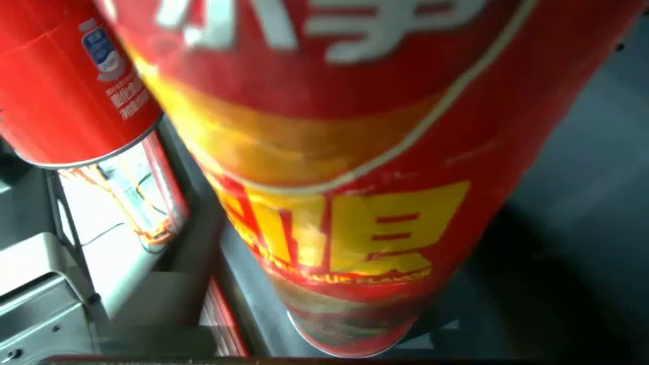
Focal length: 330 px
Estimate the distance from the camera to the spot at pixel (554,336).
161 mm
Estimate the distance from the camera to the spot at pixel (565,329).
162 mm
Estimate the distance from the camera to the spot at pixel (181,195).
219 mm
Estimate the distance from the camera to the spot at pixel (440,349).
163 mm
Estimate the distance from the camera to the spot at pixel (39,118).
113 mm
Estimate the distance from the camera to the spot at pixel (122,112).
128 mm
